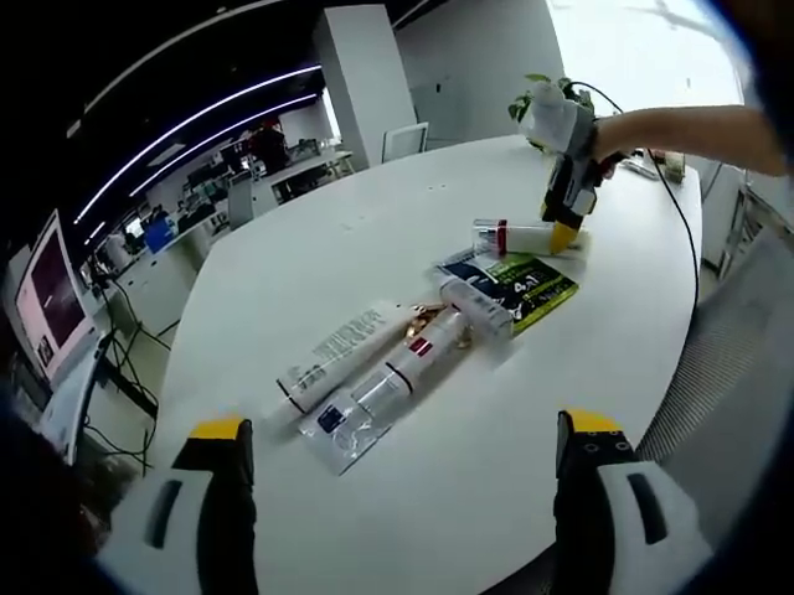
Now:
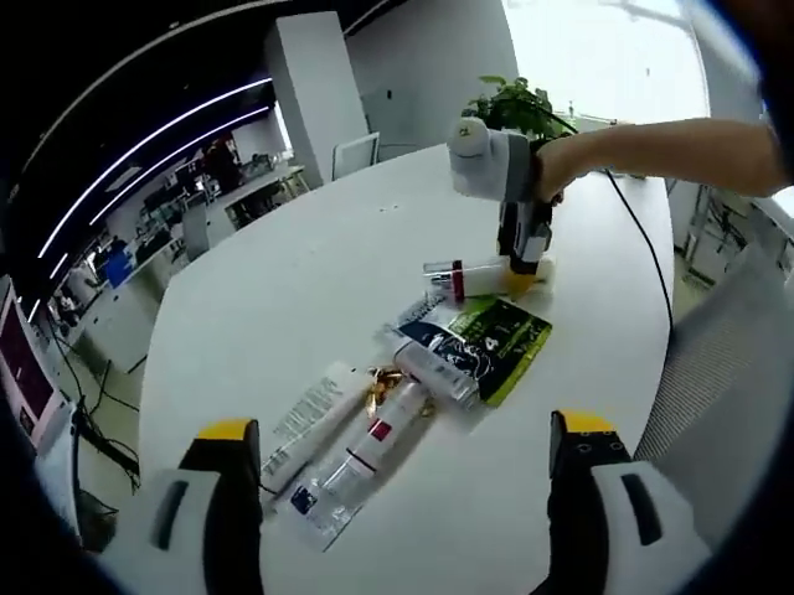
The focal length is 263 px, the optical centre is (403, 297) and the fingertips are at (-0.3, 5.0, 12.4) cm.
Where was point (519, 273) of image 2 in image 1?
[564, 224]
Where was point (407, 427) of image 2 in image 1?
[445, 351]
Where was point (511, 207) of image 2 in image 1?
[567, 166]
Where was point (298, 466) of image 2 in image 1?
[332, 386]
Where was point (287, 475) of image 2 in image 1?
[319, 393]
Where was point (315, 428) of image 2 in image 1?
[356, 349]
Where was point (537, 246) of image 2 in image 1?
[586, 200]
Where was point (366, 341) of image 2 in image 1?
[414, 279]
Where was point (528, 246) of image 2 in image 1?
[579, 197]
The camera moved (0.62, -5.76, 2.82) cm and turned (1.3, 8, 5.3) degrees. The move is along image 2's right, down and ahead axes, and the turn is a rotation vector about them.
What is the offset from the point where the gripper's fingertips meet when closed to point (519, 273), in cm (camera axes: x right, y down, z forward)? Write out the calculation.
Same point in image 1: (564, 224)
Lens distortion: too large to triangulate
Estimated depth ≈ 25.9 cm
Right of the camera ≈ 12.3 cm
Down from the camera ≈ -2.5 cm
From the fingertips = (right, down, depth) − fingertips = (12.3, -2.5, 25.9) − (-0.3, 5.0, 12.4) = (12.6, -7.5, 13.5) cm
If I closed now, would that point be between the fingertips? no
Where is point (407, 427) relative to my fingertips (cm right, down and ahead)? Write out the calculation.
Same point in image 1: (445, 351)
Lens distortion: too large to triangulate
Estimated depth ≈ 19.3 cm
Right of the camera ≈ 0.4 cm
Down from the camera ≈ 10.4 cm
From the fingertips = (right, down, depth) − fingertips = (0.4, 10.4, 19.3) − (-0.3, 5.0, 12.4) = (0.7, 5.4, 6.9) cm
If I closed now, would that point be between the fingertips? no
